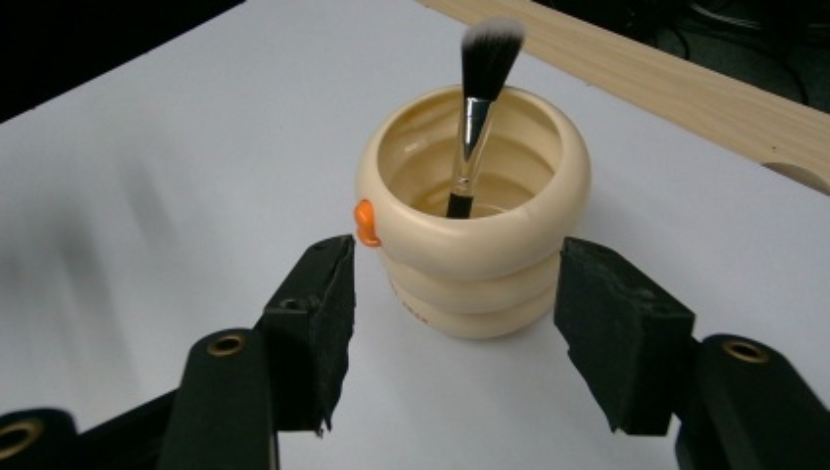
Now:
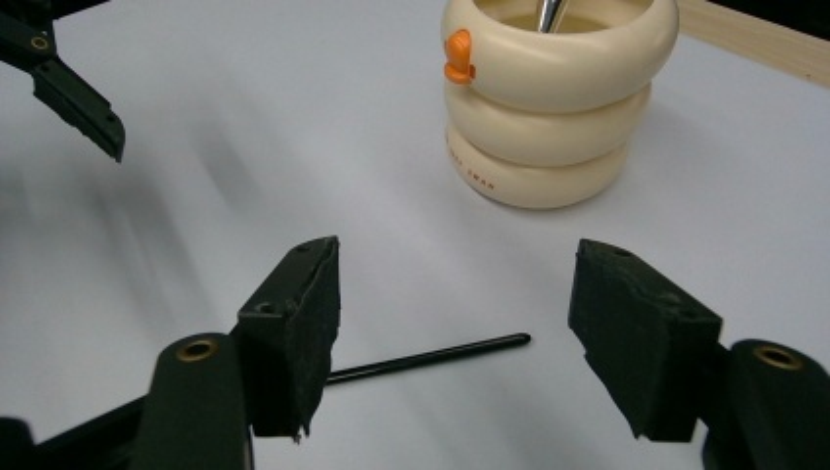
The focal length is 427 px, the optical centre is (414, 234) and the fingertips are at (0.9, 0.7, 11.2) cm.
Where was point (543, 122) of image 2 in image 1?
[458, 284]
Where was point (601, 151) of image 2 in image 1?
[526, 298]
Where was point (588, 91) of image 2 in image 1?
[494, 266]
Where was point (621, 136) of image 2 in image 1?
[545, 283]
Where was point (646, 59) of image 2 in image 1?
[551, 229]
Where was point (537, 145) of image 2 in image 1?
[458, 301]
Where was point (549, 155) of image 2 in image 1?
[472, 306]
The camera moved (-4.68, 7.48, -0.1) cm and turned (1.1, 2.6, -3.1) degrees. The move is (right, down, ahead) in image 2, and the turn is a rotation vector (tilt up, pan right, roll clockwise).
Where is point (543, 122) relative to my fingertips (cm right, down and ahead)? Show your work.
Match in image 1: (458, 284)
Lens distortion: small
With the camera's turn undone = (458, 284) rotated by (-1.1, -2.6, 3.1) degrees = (436, 294)
Disparity in y = 294 - 122 = 172 px
Pixels from centre = 294 - 234 = 60 px
Depth = (focal length * move down - pixels from centre * move ahead) / disparity = (427 * 7.48 - 60 * (-0.1)) / 172 = (3193.96 - (-6)) / 172 = 3199.96 / 172 = 18.6 cm
Right of the camera = (x - centre x) * depth / focal length = (543 - 414) * 18.6 / 427 = 5.6 cm
Down from the camera = (y - centre y) * depth / focal length = (122 - 234) * 18.6 / 427 = -4.9 cm
From the fingertips = (right, down, depth) - fingertips = (5.6, -4.9, 18.6) - (0.9, 0.7, 11.2) = (4.7, -5.6, 7.4) cm
Between the fingers? no
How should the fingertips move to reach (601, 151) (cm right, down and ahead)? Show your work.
Match in image 1: (526, 298)
Lens distortion: small
With the camera's turn undone = (526, 298) rotated by (-1.1, -2.6, 3.1) degrees = (502, 311)
Disparity in y = 311 - 151 = 160 px
Pixels from centre = 311 - 234 = 77 px
Depth = (focal length * move down - pixels from centre * move ahead) / disparity = (427 * 7.48 - 77 * (-0.1)) / 160 = (3193.96 - (-7.7)) / 160 = 3201.66 / 160 = 20.0 cm
Right of the camera = (x - centre x) * depth / focal length = (601 - 414) * 20.0 / 427 = 8.8 cm
Down from the camera = (y - centre y) * depth / focal length = (151 - 234) * 20.0 / 427 = -3.9 cm
From the fingertips = (right, down, depth) - fingertips = (8.8, -3.9, 20.0) - (0.9, 0.7, 11.2) = (7.9, -4.6, 8.8) cm
Between the fingers? no
